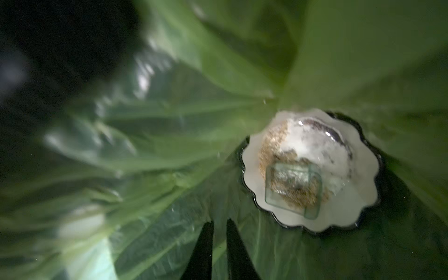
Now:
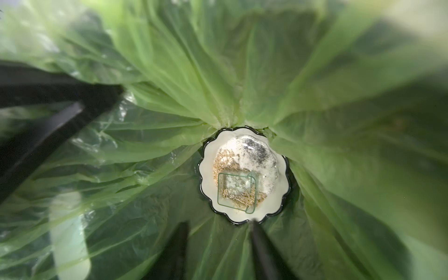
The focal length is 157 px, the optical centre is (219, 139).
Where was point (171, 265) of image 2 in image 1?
on the gripper
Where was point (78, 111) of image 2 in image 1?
moved
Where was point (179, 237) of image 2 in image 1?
on the gripper
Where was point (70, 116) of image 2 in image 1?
moved
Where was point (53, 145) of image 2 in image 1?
moved
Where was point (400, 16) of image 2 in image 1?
out of view
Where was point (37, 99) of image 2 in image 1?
moved
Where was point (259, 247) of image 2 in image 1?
on the gripper
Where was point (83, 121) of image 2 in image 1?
moved
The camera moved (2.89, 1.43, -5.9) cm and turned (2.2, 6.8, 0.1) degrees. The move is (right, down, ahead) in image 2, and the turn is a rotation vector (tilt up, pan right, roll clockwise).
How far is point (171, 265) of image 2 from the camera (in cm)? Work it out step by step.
Same point in image 1: it moves with the camera, so can't triangulate
Depth ≈ 6.4 cm
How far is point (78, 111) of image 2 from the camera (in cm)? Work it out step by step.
Same point in image 1: it moved, so can't triangulate
Depth ≈ 7.0 cm
